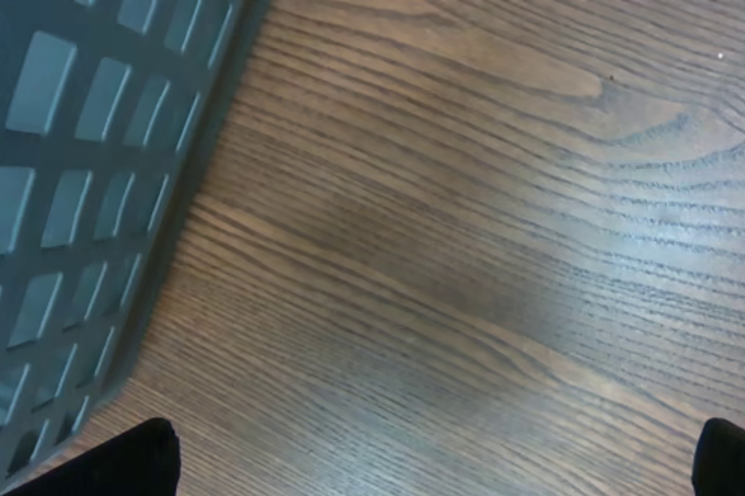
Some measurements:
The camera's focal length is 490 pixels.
Operator: How far to the left or right of where the gripper is pointing is the grey plastic basket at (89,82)?
Robot: Left: 10.0 cm.
Operator: What forward distance along the tool axis separates the fingertips from the grey plastic basket?
Robot: Roughly 8.2 cm.
